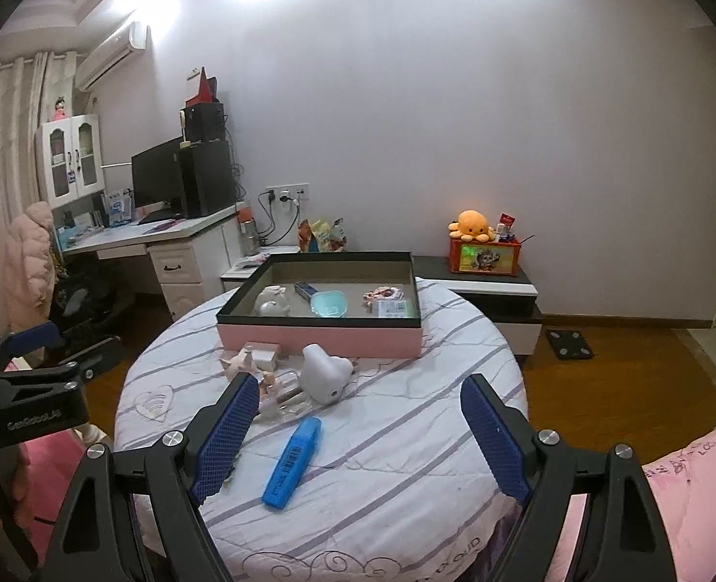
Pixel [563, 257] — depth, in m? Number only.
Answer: 1.377
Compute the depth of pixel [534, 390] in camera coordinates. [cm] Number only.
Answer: 112.9
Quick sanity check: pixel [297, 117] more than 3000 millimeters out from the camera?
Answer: no
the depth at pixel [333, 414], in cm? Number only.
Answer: 29.8
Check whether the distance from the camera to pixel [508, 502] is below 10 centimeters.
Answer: no
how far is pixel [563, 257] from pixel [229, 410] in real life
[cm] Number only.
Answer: 176.5
